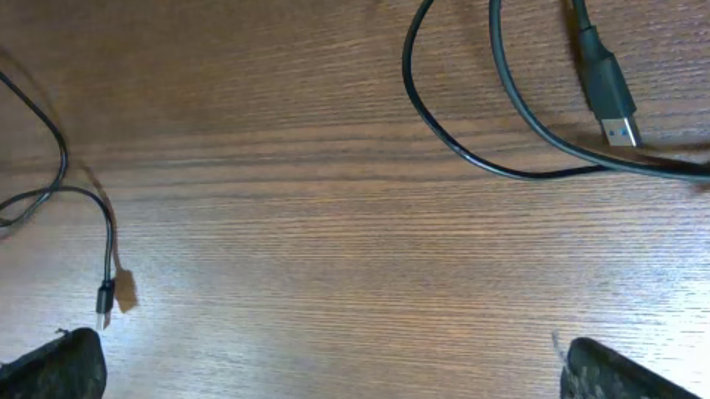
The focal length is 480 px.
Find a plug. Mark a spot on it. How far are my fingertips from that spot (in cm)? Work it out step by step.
Where the fingertips would meet: at (336, 358), depth ≈ 9.5 cm
Plug: at (601, 74), depth ≈ 18.4 cm
Ahead = object depth - fingertip depth = 18.4 - 9.5 = 8.9 cm
Right of the fingertips ≈ 10.3 cm
Down from the fingertips ≈ -7.7 cm
Straight-line distance = √(ahead² + right² + down²) = √(8.9² + 10.3² + (-7.7)²) = 15.6 cm
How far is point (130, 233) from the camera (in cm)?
30.2
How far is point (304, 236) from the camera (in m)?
0.261
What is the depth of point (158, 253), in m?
0.300
